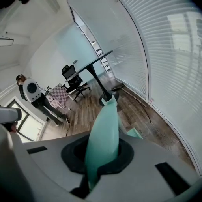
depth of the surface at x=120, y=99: 0.98 m
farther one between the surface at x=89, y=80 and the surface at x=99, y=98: The surface at x=89, y=80
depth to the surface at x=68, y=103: 2.12 m
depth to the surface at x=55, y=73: 1.82 m
